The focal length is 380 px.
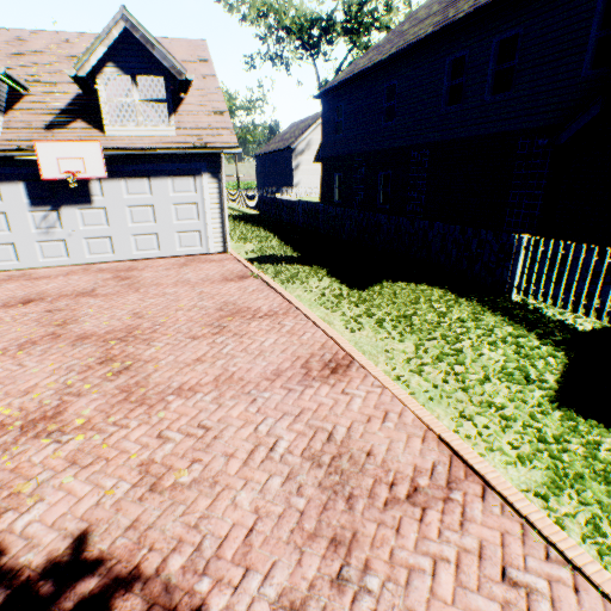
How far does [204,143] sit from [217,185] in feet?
4.41

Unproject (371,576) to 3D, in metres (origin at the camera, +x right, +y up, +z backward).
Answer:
(0.53, -2.20, -3.03)

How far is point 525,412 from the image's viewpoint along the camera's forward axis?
5172 millimetres

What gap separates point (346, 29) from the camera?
35.9 meters

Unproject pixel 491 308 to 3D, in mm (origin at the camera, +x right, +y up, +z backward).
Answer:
(3781, -87, -8182)

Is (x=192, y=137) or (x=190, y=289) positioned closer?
(x=190, y=289)

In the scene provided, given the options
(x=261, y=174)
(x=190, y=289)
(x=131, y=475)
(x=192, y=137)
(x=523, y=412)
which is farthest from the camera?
(x=261, y=174)

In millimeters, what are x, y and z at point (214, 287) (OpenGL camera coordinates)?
(-2442, 472, -9991)

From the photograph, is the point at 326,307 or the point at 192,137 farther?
the point at 192,137

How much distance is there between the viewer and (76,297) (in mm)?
9146

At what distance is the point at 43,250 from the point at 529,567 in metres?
14.0

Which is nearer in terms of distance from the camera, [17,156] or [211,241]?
[17,156]

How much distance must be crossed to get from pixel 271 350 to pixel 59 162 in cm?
942

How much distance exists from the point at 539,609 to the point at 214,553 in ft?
8.39

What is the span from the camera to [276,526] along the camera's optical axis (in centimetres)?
338

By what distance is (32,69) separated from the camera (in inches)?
505

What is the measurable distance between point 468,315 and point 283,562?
240 inches

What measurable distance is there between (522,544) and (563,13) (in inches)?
485

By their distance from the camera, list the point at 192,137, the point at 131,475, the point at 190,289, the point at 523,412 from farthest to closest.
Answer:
the point at 192,137 > the point at 190,289 > the point at 523,412 > the point at 131,475

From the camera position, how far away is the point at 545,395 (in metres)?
5.47

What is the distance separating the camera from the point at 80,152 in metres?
11.1

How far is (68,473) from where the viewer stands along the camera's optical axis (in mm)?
3785

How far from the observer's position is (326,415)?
4.86 meters
